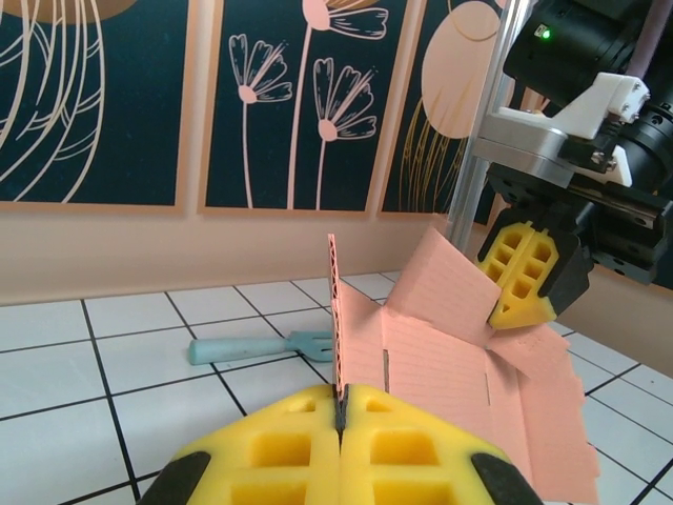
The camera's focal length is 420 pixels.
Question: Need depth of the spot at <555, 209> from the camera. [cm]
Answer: That's 23.9 cm.

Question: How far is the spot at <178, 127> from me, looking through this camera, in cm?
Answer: I'd say 54.7 cm.

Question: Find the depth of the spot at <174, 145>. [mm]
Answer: Depth: 551 mm.

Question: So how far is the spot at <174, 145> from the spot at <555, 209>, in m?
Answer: 0.477 m or so.

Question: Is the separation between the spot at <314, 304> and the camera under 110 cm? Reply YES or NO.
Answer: YES.

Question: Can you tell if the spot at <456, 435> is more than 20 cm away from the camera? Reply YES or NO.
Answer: NO.

